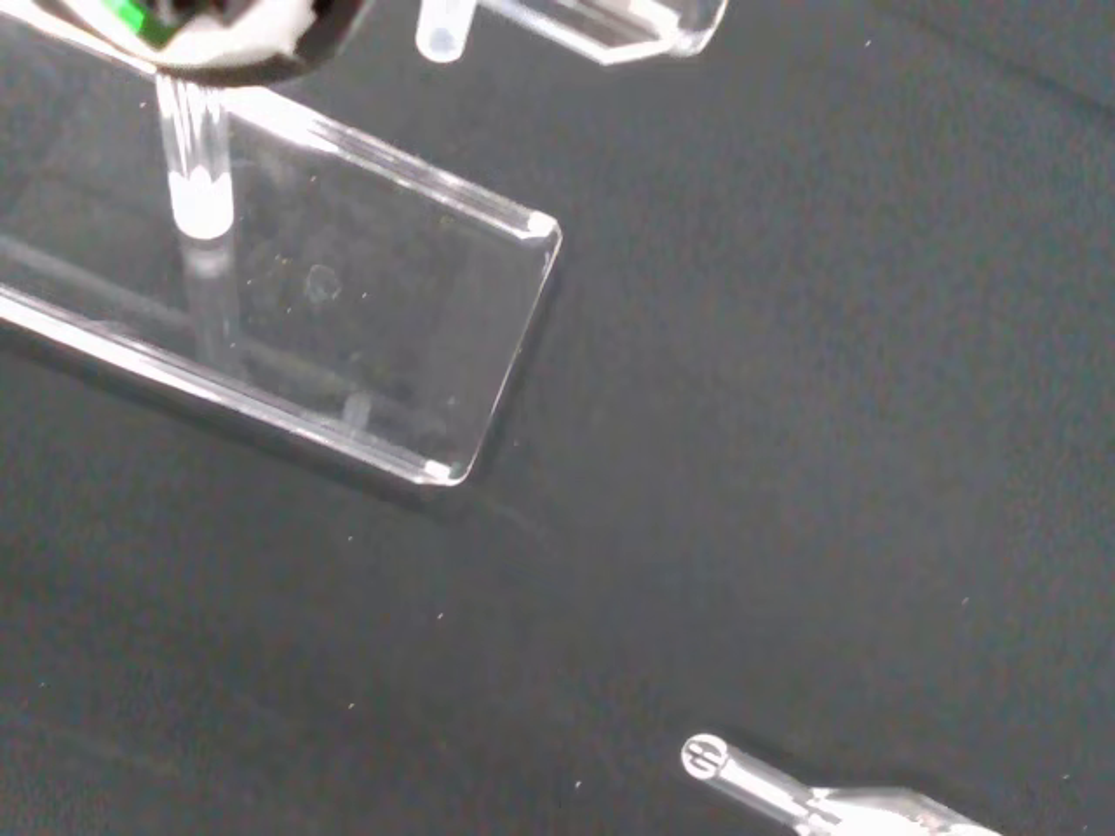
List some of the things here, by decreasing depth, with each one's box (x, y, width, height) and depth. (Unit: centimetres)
- clear plastic tray: [0, 0, 561, 486], 32.1 cm
- clear plastic tube: [157, 75, 78, 165], 26.5 cm

